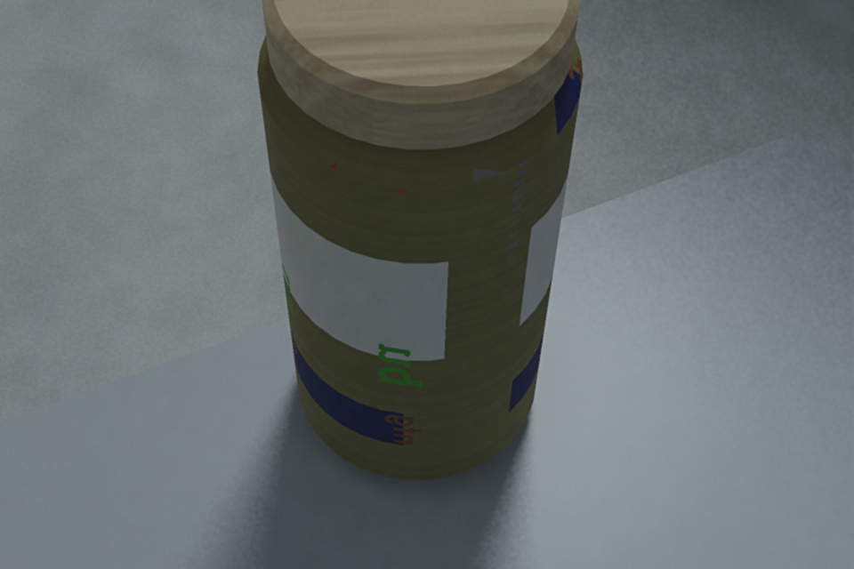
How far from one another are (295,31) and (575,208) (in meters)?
0.167

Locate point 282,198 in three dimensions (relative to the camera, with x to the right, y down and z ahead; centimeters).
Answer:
(-2.8, -1.7, 25.0)

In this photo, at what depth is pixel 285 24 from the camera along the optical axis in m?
0.218

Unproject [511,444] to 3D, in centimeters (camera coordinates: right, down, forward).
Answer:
(2.1, 4.0, 32.3)

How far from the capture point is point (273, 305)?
13.72 inches

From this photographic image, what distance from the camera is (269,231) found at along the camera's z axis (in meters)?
0.364

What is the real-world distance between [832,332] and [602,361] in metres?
0.063

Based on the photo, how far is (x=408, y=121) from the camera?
0.702ft

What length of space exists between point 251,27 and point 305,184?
191 mm

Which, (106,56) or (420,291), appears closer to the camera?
(420,291)

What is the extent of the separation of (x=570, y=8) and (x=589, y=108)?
0.567 feet

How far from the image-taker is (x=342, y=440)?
1.004 ft

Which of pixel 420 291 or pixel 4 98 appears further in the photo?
pixel 4 98

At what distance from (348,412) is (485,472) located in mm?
44

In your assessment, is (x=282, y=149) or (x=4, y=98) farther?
(x=4, y=98)

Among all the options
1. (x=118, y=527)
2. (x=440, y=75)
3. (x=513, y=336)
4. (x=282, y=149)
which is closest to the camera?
(x=440, y=75)

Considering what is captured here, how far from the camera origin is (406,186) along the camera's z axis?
0.224 m

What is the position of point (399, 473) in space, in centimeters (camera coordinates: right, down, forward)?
(-0.6, 4.5, 30.8)

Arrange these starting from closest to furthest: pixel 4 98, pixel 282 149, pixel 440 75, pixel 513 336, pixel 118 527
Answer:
pixel 440 75, pixel 282 149, pixel 513 336, pixel 118 527, pixel 4 98

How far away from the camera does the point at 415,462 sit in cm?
30.4

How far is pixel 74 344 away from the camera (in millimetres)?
340

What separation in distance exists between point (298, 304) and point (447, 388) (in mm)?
36

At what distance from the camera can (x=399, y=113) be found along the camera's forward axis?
0.697 ft
